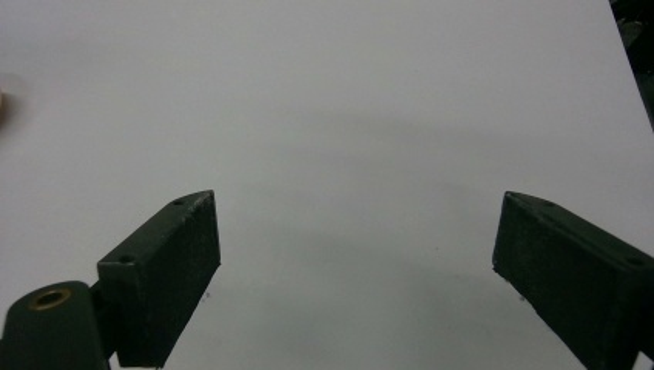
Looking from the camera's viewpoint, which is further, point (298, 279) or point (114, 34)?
point (114, 34)

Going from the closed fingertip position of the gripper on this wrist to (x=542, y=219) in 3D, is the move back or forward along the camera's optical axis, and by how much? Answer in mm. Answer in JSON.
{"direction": "back", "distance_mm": 35}

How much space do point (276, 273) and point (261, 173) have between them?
4.7 cm

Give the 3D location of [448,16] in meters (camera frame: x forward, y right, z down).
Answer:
(0.210, 0.077, -0.106)

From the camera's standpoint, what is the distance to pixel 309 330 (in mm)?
115

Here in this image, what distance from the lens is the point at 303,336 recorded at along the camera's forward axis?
11.4 centimetres

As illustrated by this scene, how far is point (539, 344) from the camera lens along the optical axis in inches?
4.33

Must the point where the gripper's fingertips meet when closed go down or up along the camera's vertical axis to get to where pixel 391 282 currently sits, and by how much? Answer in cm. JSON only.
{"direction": "down", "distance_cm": 3.0}

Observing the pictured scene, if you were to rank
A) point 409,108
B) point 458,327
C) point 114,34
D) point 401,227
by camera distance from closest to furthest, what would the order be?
point 458,327 → point 401,227 → point 409,108 → point 114,34

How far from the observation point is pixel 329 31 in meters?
0.21

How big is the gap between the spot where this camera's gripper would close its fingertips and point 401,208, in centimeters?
3.5

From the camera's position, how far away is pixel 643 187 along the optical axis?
13.9cm

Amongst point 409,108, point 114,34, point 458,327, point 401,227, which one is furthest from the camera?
point 114,34

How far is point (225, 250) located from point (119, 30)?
182 millimetres

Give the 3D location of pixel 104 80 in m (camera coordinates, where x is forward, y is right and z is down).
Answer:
(0.192, -0.128, -0.060)

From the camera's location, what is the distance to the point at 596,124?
15.9 centimetres

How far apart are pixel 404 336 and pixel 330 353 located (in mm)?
26

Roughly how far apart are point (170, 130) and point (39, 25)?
6.03 inches

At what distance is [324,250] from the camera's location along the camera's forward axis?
131 mm

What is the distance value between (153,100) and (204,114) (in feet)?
0.11

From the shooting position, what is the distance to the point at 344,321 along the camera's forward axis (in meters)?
0.12

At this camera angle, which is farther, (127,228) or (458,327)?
(127,228)

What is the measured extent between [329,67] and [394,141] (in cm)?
6.3

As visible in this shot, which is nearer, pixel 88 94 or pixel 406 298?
pixel 406 298

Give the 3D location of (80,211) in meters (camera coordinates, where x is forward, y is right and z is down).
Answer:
(0.145, -0.107, 0.012)

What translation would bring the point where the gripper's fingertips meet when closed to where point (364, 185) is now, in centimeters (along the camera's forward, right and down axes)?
(3.4, 0.8, -0.6)

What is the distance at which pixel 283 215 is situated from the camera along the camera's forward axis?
14.0 cm
